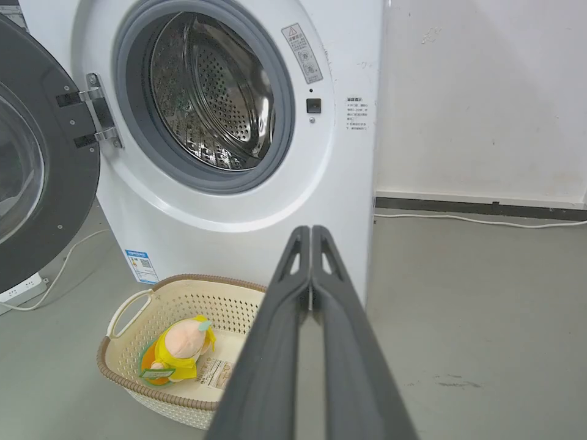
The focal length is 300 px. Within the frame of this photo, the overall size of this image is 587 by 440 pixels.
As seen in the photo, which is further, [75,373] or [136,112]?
[75,373]

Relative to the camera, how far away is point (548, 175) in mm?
869

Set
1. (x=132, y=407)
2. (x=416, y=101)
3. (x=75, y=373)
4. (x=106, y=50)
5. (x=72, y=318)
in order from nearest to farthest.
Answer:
(x=106, y=50) → (x=132, y=407) → (x=75, y=373) → (x=72, y=318) → (x=416, y=101)

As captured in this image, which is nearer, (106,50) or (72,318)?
(106,50)

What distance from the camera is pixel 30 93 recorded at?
18.23 inches

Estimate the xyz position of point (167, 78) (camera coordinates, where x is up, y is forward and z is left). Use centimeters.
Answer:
(29.6, 63.0, 26.4)

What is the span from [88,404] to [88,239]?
2.260 feet

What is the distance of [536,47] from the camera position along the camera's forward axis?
0.719m

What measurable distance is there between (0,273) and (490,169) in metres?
1.201

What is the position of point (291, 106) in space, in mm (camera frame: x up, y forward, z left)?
(179, 472, 3)

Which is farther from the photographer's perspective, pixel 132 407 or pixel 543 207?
pixel 543 207

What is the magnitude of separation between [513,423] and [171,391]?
23.92 inches

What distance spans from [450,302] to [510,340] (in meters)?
0.139

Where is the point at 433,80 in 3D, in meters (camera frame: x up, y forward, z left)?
(0.395, 0.832, -0.396)

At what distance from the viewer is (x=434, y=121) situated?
88.8 centimetres

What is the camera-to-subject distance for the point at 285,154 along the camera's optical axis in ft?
1.713

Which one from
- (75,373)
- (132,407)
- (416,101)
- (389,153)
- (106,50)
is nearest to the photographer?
(106,50)

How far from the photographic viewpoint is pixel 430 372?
574mm

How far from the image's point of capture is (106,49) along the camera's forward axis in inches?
20.03

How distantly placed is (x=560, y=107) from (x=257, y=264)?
90.6 centimetres

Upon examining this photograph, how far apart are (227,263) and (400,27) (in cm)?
76.2

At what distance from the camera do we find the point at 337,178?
19.28 inches

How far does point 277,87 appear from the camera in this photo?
45.5 centimetres
